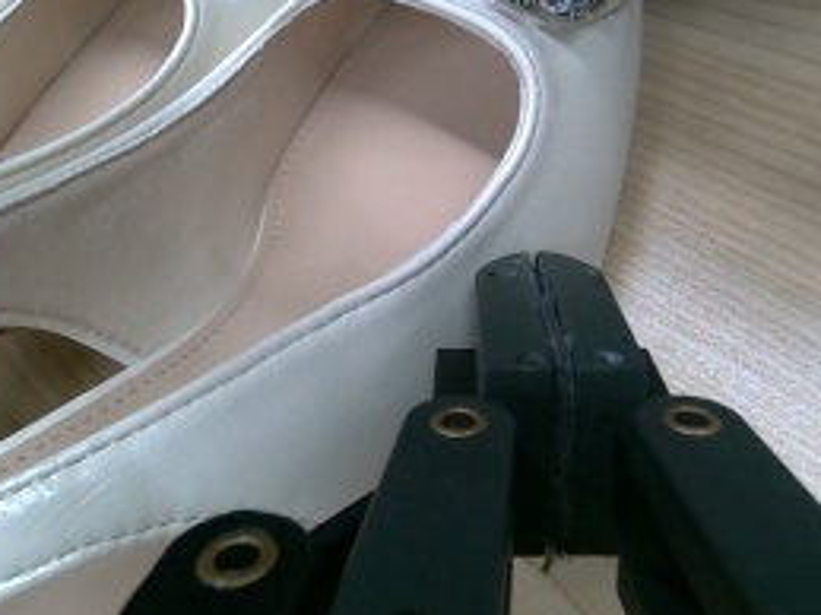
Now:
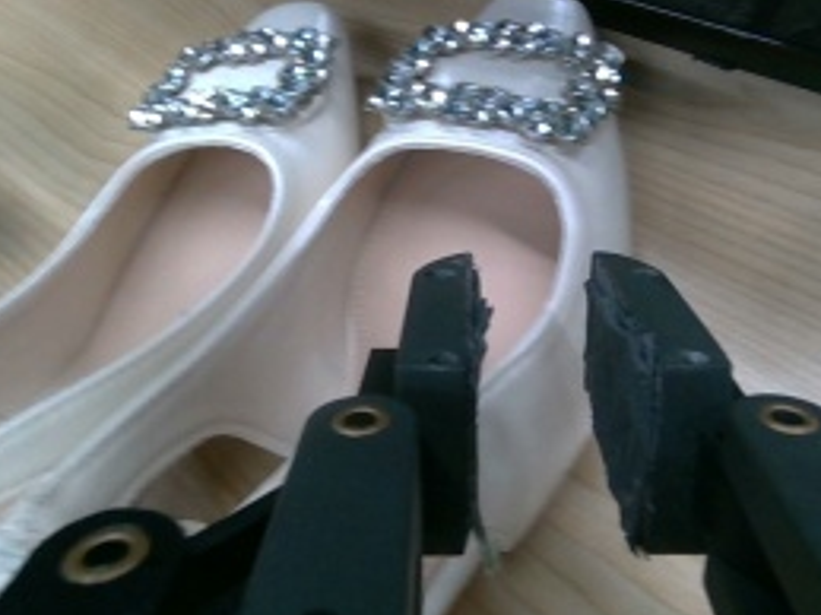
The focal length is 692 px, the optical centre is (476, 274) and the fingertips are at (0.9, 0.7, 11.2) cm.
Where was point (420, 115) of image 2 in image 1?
out of view
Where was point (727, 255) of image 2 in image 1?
[760, 158]
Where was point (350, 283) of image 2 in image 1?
[277, 167]
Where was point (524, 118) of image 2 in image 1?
out of view
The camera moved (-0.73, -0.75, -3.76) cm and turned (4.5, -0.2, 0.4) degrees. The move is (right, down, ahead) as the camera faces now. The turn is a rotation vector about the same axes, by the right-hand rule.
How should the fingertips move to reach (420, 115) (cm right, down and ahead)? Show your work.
Same point in image 1: out of view, so can't triangulate
Depth ≈ 16.7 cm
Right of the camera = (x − centre x) × depth ÷ focal length = (420 − 476) × 16.7 ÷ 692 = -1.4 cm
Down from the camera = (y − centre y) × depth ÷ focal length = (115 − 274) × 16.7 ÷ 692 = -3.8 cm
Offset = (right, down, depth) − fingertips = (-1.4, -3.8, 16.7) − (0.9, 0.7, 11.2) = (-2.3, -4.5, 5.5) cm
Between the fingers? no
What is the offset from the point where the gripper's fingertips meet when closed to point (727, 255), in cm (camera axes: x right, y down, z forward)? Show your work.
Same point in image 1: (760, 158)
Lens distortion: small
With the camera's turn undone = (760, 158) rotated by (-4.5, 0.2, -0.4) degrees = (759, 211)
Shift in y = 211 − 255 = -44 px
Pixels from centre = 211 − 274 = -63 px
Depth = (focal length × move down − pixels from centre × move ahead) ÷ shift = (692 × (-0.75) − (-63) × (-3.76)) ÷ (-44) = (-519 − 236.88) ÷ (-44) = -755.88 ÷ (-44) = 17.2 cm
Right of the camera = (x − centre x) × depth ÷ focal length = (727 − 476) × 17.2 ÷ 692 = 6.2 cm
Down from the camera = (y − centre y) × depth ÷ focal length = (255 − 274) × 17.2 ÷ 692 = -0.5 cm
Offset = (right, down, depth) − fingertips = (6.2, -0.5, 17.2) − (0.9, 0.7, 11.2) = (5.3, -1.2, 6.0) cm
Between the fingers? no
